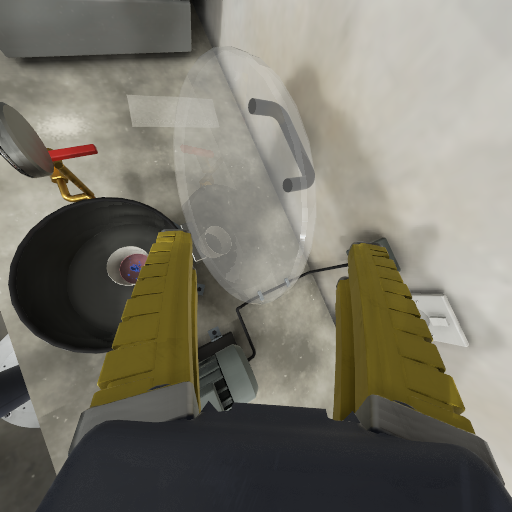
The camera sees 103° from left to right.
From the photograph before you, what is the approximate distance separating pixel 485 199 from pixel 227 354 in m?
0.467

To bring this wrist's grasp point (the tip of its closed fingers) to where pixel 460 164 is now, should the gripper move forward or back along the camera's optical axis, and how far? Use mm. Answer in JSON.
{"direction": "forward", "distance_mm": 103}

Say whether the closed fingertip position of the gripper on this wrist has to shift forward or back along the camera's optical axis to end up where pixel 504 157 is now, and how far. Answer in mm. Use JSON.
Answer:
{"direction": "forward", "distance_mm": 70}

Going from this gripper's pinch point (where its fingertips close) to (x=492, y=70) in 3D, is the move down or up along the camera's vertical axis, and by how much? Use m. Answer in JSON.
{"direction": "up", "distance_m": 0.192}

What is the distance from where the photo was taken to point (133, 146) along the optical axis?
0.545 meters

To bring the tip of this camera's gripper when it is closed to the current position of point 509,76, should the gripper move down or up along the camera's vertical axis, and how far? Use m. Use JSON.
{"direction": "up", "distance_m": 0.179}

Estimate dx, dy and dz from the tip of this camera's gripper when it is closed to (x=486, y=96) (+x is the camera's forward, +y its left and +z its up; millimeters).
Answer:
(66, -234, 173)

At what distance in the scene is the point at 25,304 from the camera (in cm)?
32.0

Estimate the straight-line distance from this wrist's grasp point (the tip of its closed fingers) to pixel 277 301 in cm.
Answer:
45.3

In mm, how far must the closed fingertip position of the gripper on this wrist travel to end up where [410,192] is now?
298

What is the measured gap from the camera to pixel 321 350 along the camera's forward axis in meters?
0.589

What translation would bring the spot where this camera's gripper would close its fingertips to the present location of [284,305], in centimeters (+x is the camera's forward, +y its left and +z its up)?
(43.6, -7.3, -13.8)

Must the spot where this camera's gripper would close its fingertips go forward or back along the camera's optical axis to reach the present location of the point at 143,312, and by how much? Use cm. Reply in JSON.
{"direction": "back", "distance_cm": 7.3}

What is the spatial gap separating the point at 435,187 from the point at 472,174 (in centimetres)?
3.9

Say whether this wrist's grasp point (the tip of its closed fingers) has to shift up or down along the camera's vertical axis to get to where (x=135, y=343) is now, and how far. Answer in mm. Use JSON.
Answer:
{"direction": "down", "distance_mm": 23}

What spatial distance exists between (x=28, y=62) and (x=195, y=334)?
0.862m

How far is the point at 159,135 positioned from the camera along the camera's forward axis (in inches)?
22.46

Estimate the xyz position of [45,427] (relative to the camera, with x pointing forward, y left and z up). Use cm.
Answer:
(40.2, 41.9, -34.1)

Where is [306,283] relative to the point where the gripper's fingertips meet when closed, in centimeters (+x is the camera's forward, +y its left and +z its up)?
(46.7, -14.4, -7.9)

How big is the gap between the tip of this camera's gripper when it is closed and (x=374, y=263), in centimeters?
6.6
